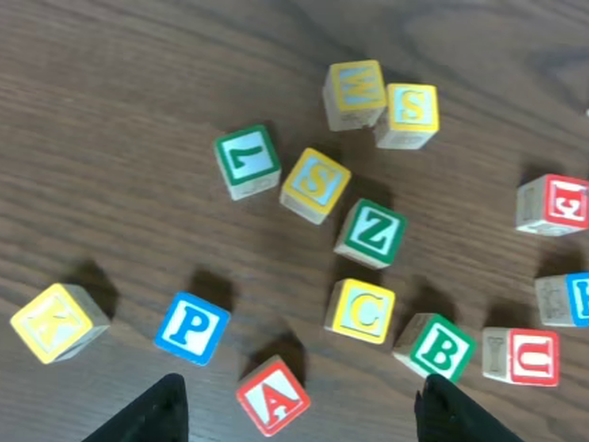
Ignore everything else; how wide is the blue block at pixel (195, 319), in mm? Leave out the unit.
30

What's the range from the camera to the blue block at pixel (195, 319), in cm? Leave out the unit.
23.1

